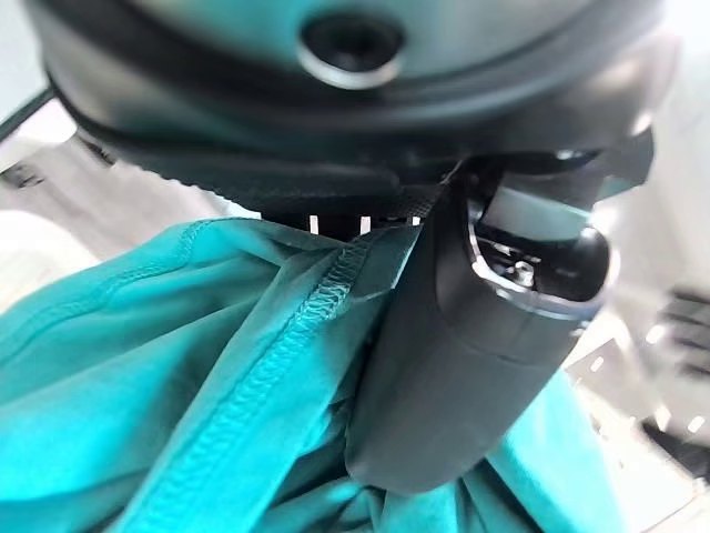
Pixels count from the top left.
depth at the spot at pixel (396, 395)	7.7 cm
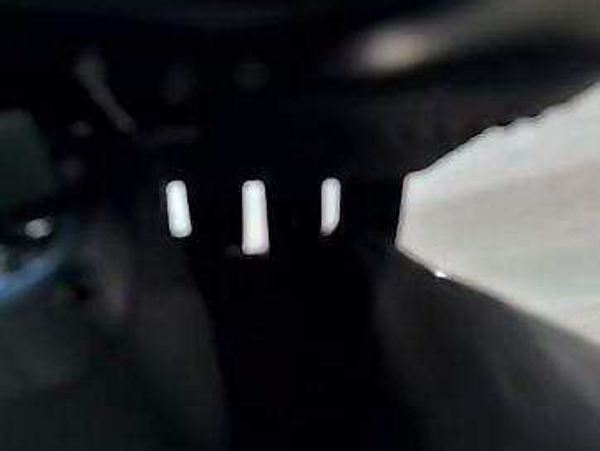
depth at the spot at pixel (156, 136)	6.2 cm
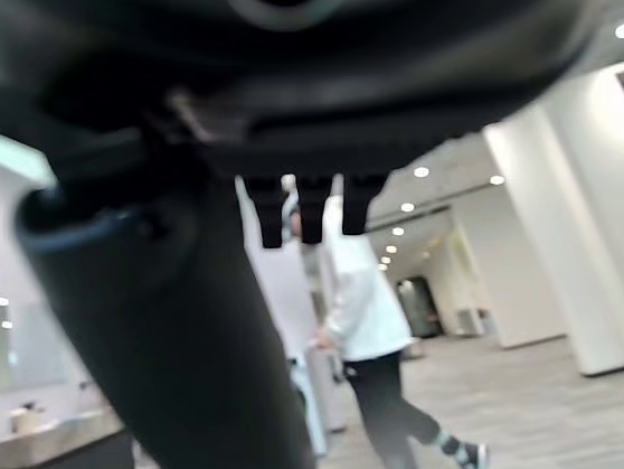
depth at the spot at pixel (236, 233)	9.7 cm
